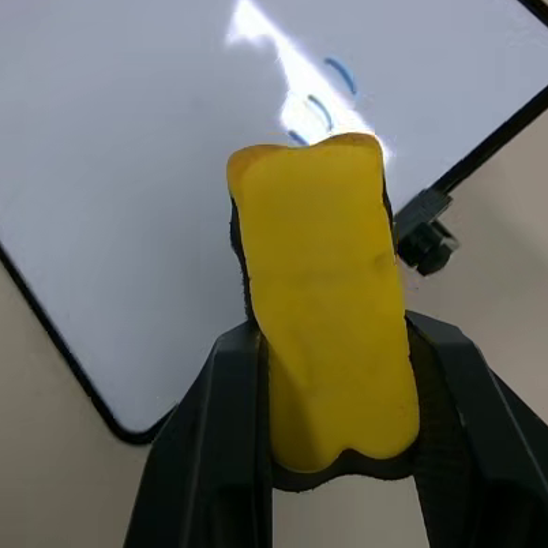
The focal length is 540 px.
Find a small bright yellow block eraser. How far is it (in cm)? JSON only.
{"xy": [329, 307], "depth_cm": 8.6}
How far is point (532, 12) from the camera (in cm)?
16.0
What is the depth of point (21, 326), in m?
0.195
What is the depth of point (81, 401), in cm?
18.8
